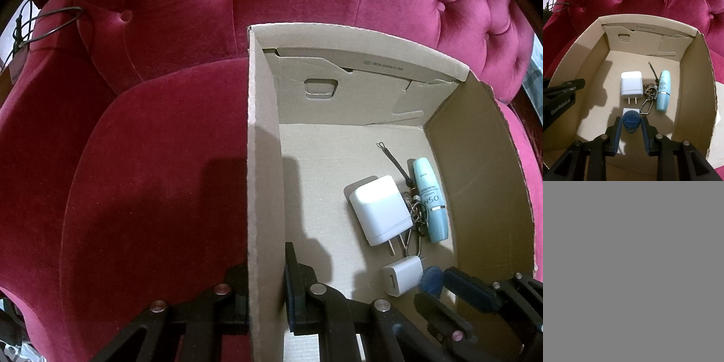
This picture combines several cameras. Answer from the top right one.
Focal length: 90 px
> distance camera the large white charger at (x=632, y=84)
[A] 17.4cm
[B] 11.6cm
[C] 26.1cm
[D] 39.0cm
A
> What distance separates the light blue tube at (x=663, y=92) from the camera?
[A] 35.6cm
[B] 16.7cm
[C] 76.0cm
B
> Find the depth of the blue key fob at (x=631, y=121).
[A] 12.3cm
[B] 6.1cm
A
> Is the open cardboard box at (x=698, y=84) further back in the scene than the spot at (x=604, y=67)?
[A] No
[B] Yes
A
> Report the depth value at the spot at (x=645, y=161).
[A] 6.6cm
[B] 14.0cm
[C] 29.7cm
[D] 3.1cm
B
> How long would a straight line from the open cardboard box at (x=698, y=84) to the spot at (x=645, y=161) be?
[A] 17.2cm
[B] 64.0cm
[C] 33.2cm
A
